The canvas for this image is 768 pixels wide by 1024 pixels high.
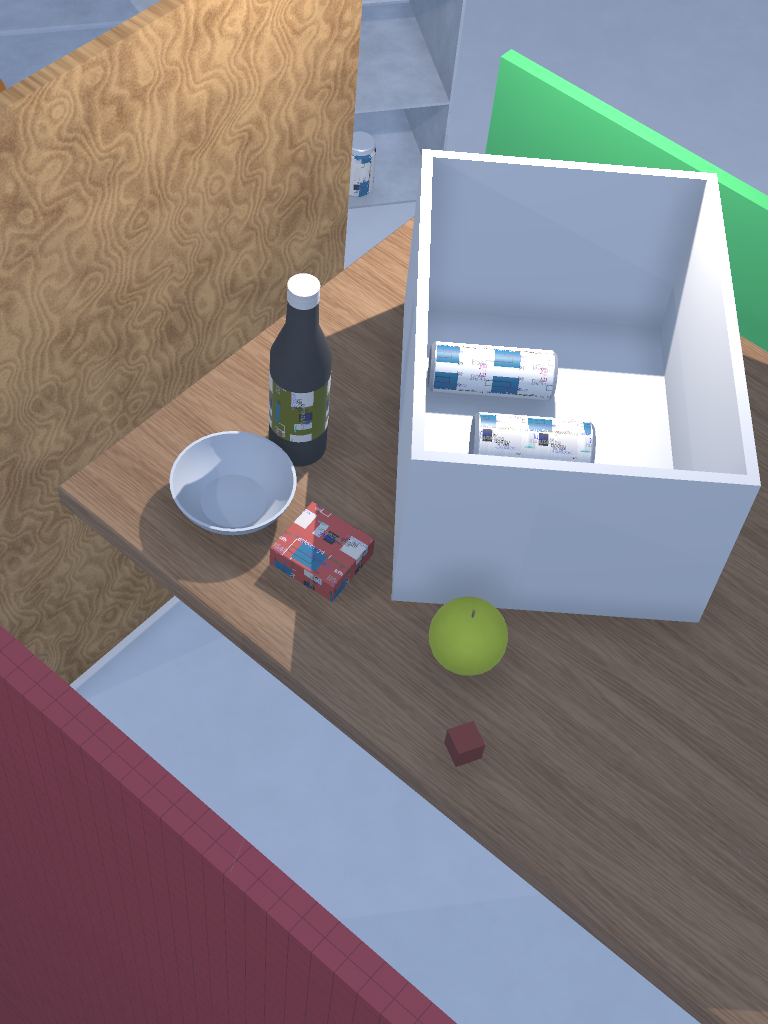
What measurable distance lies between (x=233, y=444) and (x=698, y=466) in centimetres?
46.3

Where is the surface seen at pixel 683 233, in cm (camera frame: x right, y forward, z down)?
(31.5, 155.6, -29.3)

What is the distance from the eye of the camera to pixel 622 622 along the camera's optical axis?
1436mm

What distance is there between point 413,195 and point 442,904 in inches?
56.78

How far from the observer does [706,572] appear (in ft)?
4.505

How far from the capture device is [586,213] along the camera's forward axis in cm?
153.9

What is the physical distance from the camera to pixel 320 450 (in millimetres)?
1518

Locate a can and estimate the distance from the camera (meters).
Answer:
[492,370], 1.552 meters

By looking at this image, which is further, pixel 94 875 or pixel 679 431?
pixel 679 431

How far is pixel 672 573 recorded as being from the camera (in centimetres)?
137.7

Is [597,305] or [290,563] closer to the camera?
[290,563]

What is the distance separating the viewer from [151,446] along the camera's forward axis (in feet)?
4.995

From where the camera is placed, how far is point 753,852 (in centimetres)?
130.3

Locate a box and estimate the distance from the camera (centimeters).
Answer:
(321, 551), 142.6 centimeters

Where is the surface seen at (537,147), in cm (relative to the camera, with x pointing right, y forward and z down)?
(18.3, 176.8, -43.5)

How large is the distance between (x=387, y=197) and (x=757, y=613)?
1.650 metres

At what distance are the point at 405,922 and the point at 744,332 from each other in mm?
921

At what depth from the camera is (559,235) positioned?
1.565m

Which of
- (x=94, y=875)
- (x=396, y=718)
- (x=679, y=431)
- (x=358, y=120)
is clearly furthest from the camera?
(x=358, y=120)
